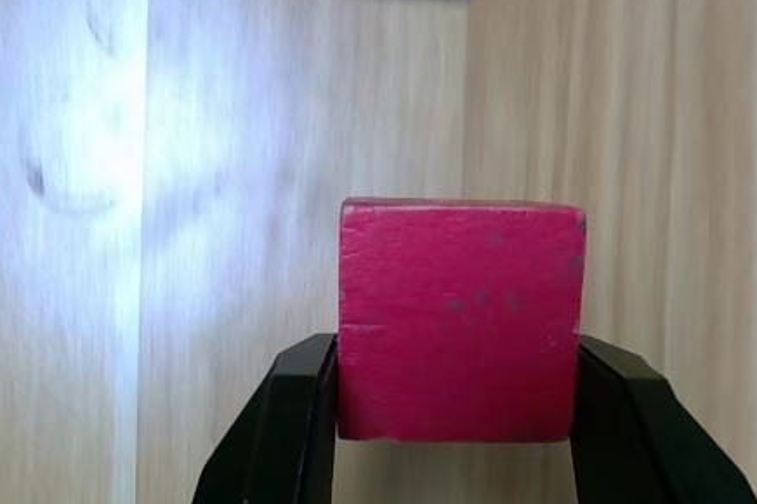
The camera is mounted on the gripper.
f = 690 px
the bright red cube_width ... 4.0cm.
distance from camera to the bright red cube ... 11.4cm.
